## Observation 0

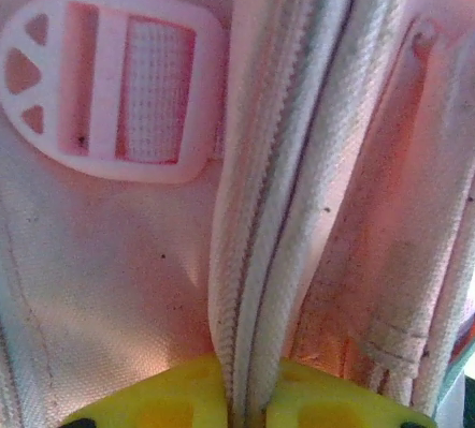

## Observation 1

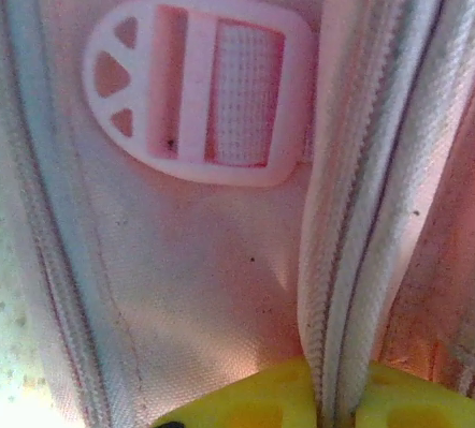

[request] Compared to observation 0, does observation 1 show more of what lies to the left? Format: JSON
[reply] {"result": "yes"}
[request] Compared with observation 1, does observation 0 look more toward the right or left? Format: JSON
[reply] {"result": "right"}
